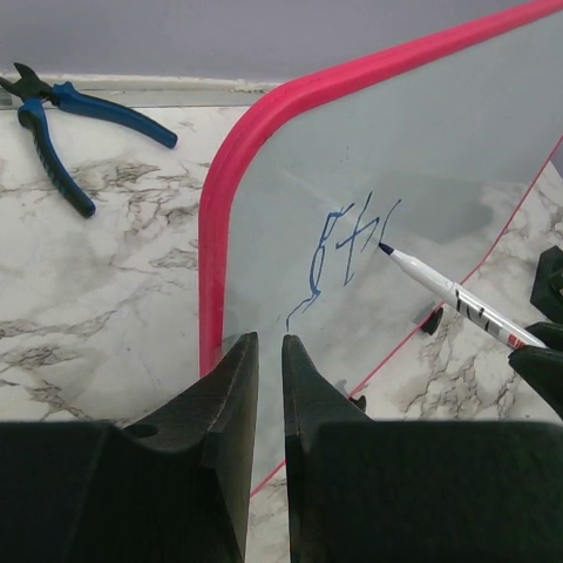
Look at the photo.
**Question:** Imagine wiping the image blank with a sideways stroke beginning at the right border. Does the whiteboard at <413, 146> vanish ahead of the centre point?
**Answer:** yes

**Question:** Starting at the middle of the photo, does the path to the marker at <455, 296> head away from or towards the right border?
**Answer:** towards

